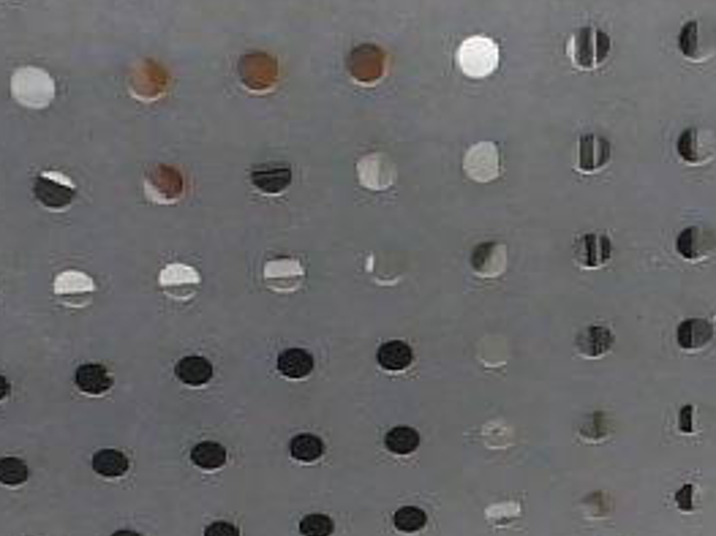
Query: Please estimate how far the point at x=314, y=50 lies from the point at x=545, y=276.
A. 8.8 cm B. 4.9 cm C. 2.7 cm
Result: B.
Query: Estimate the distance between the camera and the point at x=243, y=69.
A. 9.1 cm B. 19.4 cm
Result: B.
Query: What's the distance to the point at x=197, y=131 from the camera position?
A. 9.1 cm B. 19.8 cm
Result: B.
